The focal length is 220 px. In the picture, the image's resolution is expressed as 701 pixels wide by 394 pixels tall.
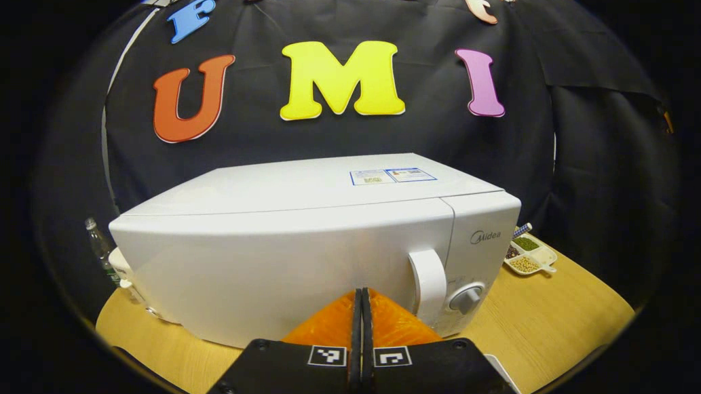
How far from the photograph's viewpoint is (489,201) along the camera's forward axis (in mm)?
144

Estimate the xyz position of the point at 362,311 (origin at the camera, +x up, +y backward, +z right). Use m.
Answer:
(-0.077, -0.112, 0.006)

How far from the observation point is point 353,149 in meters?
0.58

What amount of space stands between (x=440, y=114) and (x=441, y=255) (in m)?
0.57

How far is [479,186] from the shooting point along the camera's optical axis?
0.18m

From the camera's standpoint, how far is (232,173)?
0.981 ft

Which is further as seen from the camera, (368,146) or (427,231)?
(368,146)

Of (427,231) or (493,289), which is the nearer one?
(427,231)

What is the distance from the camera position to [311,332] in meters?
0.09

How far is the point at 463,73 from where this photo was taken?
0.52 metres

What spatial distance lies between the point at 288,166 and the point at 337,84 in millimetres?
376

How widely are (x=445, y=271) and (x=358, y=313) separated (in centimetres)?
8.5

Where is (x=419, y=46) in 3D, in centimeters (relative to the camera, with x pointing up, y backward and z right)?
(54.8, -50.8, 20.7)

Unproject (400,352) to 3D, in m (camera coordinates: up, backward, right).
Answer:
(-0.070, -0.063, 0.018)

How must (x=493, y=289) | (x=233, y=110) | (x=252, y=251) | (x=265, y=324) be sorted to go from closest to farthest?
(x=252, y=251) < (x=265, y=324) < (x=493, y=289) < (x=233, y=110)

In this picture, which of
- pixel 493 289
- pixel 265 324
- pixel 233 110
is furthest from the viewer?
pixel 233 110

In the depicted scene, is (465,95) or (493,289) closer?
(493,289)

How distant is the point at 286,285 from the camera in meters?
0.14

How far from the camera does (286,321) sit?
156mm

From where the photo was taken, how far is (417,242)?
5.43 inches

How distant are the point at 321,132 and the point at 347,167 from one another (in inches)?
12.97

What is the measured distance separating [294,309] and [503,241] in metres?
0.19

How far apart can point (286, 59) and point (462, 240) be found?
0.65 meters
